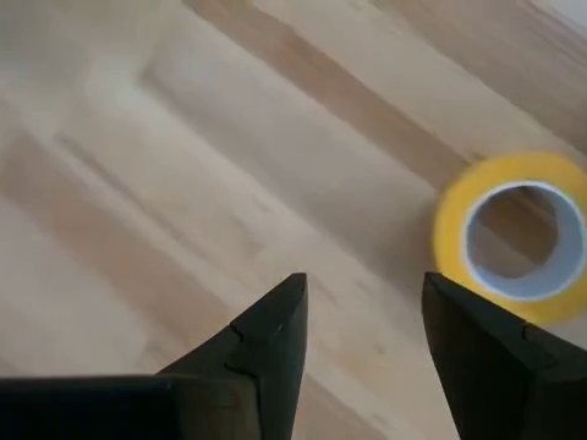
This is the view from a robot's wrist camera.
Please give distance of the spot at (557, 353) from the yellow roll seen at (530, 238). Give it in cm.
10.5 centimetres
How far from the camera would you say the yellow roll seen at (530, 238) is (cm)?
14.9 centimetres
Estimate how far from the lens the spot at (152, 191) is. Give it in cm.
19.5 centimetres
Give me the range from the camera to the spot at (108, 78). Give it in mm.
195 millimetres
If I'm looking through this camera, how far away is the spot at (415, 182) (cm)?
15.9 centimetres
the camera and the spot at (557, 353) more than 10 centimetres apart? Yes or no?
no
